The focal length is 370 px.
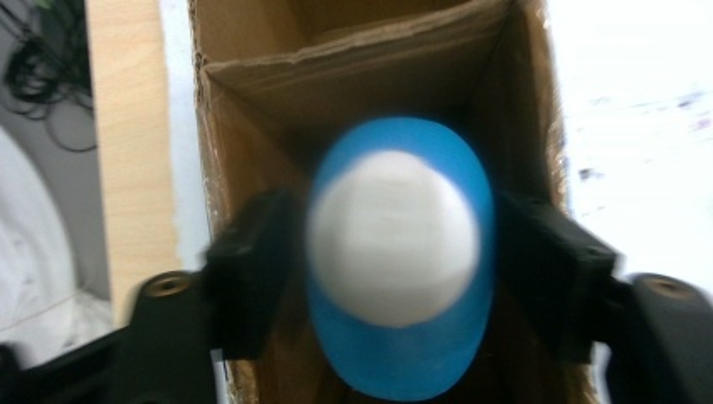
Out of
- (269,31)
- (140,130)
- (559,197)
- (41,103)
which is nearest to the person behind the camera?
(559,197)

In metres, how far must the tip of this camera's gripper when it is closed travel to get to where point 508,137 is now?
0.052

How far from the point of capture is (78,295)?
1054 mm

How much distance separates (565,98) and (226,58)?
0.734 feet

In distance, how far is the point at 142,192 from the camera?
31.9 cm

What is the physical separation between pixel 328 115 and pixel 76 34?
127.0cm

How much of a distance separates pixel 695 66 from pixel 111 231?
1.518ft

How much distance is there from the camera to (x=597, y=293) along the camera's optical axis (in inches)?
2.61

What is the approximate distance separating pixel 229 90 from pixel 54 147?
1.353 meters

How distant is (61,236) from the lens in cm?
108.7

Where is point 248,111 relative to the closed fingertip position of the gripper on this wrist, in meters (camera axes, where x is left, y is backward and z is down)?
(0.049, -0.019, -0.040)

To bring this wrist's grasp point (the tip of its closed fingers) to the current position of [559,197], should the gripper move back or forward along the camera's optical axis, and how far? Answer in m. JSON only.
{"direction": "back", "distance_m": 0.032}

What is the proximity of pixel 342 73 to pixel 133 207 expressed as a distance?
281 mm

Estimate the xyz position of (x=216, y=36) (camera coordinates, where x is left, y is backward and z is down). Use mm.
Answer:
(47, -122, -56)

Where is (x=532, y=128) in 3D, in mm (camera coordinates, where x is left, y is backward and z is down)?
(-50, -103, -21)

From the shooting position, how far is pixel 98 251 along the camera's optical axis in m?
1.086

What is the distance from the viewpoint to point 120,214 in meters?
0.324

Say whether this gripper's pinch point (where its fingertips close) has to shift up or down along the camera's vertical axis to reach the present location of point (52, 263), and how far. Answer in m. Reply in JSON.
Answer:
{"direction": "down", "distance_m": 0.172}

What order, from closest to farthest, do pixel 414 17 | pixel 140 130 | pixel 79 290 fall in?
pixel 414 17 → pixel 140 130 → pixel 79 290

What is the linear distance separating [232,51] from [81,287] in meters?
1.263

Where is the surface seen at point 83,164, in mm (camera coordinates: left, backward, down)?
(835, -1105, -117)

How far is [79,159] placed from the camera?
3.635ft

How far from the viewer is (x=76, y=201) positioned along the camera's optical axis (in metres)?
1.106

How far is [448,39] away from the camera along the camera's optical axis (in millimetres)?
110

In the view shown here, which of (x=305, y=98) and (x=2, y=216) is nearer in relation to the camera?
(x=305, y=98)

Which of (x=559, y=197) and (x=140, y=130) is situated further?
(x=140, y=130)

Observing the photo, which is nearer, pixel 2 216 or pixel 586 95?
pixel 586 95
